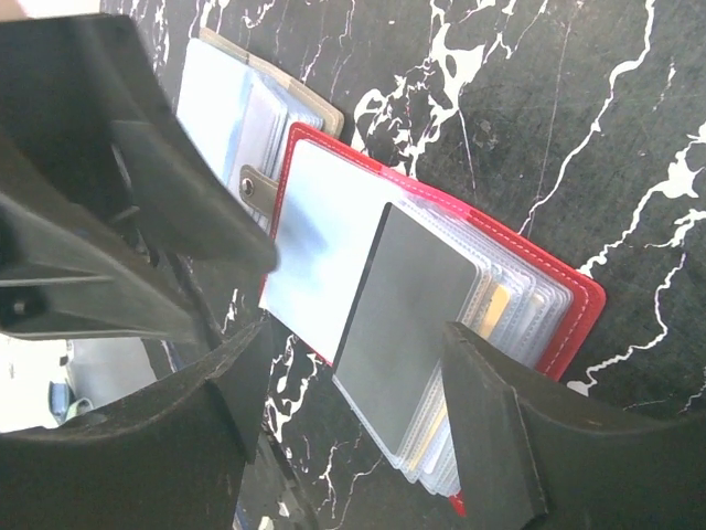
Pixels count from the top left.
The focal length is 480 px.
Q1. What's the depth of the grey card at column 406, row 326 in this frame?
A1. Somewhere near 7.0in.

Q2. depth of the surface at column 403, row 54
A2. Depth: 8.0in.

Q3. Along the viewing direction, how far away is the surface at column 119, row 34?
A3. Around 7.6in.

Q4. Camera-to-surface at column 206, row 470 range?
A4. Somewhere near 3.4in.

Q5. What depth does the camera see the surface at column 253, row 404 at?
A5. Close to 4.8in.

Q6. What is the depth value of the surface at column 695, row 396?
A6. Somewhere near 4.9in.

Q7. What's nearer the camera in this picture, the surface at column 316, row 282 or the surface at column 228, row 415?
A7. It's the surface at column 228, row 415.

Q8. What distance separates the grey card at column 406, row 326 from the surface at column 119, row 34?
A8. I'd say 6.4in.

